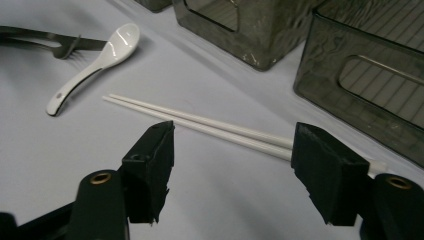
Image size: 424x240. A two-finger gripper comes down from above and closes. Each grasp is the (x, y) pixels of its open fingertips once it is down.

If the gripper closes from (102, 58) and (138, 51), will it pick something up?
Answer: No

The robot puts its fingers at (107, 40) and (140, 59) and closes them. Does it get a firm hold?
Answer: Yes

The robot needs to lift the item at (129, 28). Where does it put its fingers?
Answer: [[86, 63], [107, 78]]

